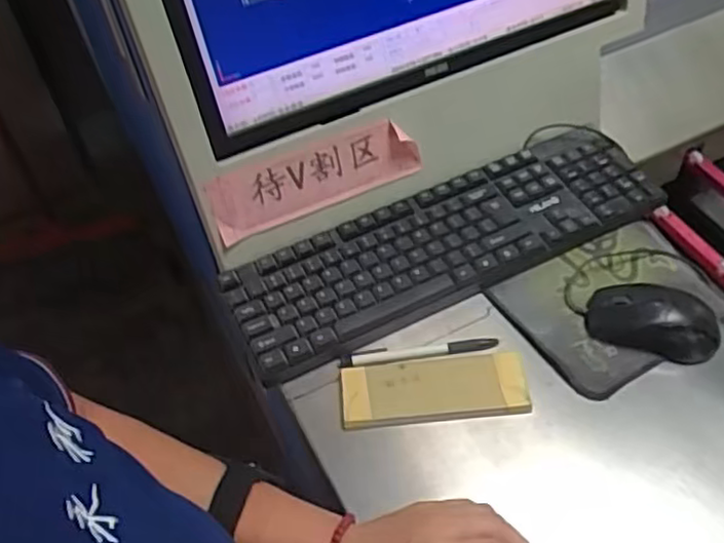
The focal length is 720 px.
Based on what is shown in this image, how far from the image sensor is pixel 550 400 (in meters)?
0.597

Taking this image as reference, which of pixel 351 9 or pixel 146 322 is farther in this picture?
pixel 146 322

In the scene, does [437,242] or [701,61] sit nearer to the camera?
[437,242]

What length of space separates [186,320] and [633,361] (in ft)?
5.154

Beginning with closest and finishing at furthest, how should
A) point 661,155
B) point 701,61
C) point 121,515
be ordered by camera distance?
point 121,515
point 661,155
point 701,61

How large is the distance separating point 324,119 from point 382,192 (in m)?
0.097

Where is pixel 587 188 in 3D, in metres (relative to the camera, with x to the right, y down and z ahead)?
(0.226, -0.083, 0.720)

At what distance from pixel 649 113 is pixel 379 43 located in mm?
480

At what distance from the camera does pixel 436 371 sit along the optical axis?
0.611 m

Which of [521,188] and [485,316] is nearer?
[485,316]

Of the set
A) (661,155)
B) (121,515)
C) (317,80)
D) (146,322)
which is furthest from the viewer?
(146,322)

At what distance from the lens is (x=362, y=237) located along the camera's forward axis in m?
0.692

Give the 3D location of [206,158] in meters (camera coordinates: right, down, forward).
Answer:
(-0.137, -0.100, 0.635)

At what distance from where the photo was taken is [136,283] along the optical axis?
203.8 centimetres

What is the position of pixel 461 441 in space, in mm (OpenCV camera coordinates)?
(80, 138, 581)

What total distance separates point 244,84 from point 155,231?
152.3 centimetres

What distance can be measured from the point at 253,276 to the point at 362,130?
171 millimetres

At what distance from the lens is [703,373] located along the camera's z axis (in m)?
0.609

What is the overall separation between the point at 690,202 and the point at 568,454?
25.60 inches

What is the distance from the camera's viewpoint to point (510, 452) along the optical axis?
22.68 inches

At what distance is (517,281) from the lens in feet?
2.204

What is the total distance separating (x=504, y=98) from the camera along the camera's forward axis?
0.727 m

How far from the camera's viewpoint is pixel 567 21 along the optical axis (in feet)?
2.391
